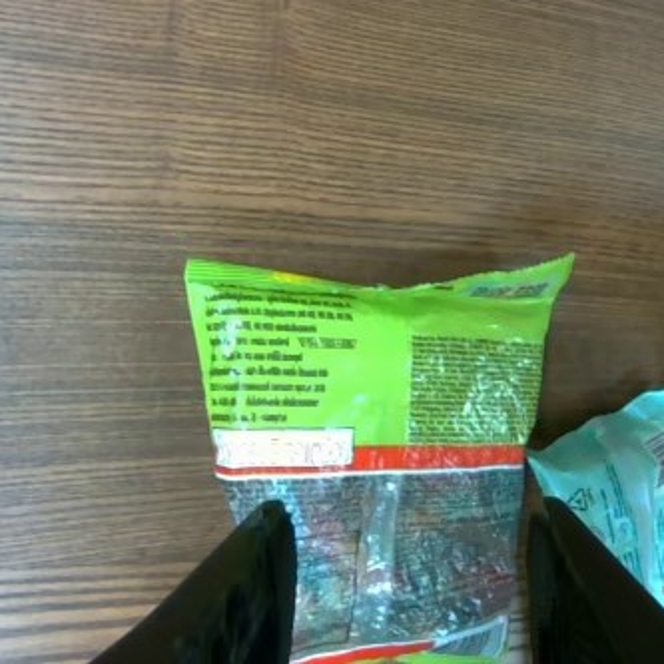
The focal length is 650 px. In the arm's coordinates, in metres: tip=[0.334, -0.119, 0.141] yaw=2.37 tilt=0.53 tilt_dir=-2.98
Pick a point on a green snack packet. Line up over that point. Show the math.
Green snack packet: pixel (371, 381)
Going straight down, the gripper lands at: (287, 396)
Error right in the picture ≈ 0.029 m
Error up in the picture ≈ 0.003 m
Picture right, in the arm's axes = (cos(yaw), sin(yaw)) = (cos(2.37), sin(2.37)) = (-0.717, 0.697)
Picture up, in the arm's axes = (-sin(yaw), cos(yaw)) = (-0.697, -0.717)
Move = error right · picture right + error up · picture up = 0.029 · (-0.717, 0.697) + 0.003 · (-0.697, -0.717) = (-0.023, 0.018) m
Goal = tip + move = (0.334, -0.119) + (-0.023, 0.018) = (0.311, -0.101) m
Distance to move = √((-0.023)² + 0.018²) = 0.029 m
Lined up already (within 0.02 m)? 0.029 ≥ 0.02, so no
